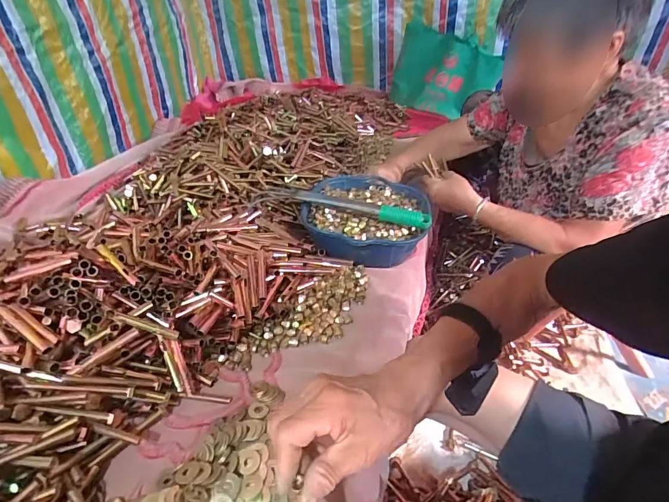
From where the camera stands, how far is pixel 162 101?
4.358 feet

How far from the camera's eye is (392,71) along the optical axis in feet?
4.843

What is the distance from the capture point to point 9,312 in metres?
0.445

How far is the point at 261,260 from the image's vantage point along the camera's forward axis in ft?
1.873

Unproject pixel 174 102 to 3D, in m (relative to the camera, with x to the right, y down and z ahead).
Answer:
(-0.581, -0.540, 1.405)

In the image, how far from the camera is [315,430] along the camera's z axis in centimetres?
29.7

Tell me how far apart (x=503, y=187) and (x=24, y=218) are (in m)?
1.099

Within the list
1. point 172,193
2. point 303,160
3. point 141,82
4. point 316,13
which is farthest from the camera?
point 316,13

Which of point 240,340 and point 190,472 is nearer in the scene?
point 190,472

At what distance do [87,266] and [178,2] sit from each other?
1.257m

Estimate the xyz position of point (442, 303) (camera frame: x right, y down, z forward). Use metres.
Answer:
(0.316, 0.152, 1.133)

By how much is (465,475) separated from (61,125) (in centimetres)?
128.4

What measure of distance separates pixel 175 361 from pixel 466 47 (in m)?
1.235

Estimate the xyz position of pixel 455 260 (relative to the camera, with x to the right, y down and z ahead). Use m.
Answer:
(0.367, 0.030, 1.181)

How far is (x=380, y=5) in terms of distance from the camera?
1412mm

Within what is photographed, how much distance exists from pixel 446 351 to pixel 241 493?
0.826 feet

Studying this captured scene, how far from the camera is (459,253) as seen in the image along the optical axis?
118.8 cm

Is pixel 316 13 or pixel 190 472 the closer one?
pixel 190 472

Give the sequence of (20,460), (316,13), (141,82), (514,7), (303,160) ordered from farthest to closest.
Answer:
(316,13) → (141,82) → (303,160) → (514,7) → (20,460)

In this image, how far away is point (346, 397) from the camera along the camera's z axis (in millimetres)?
308

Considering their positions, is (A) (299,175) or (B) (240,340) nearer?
(B) (240,340)

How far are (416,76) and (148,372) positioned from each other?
3.982ft

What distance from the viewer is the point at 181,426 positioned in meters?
0.464
